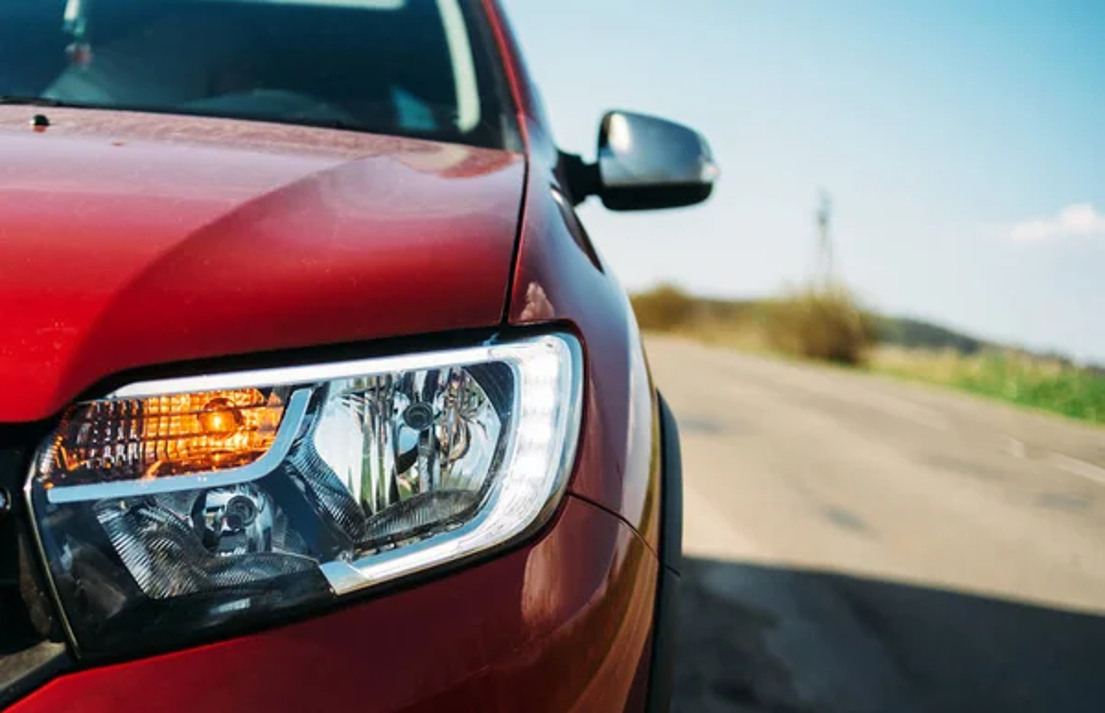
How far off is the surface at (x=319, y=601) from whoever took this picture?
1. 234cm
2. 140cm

2

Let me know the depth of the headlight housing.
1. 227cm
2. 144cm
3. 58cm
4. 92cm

2

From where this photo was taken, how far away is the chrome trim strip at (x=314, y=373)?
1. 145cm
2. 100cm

1

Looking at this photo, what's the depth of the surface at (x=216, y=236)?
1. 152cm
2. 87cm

1

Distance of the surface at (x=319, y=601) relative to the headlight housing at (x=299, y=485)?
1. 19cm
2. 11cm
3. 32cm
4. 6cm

2

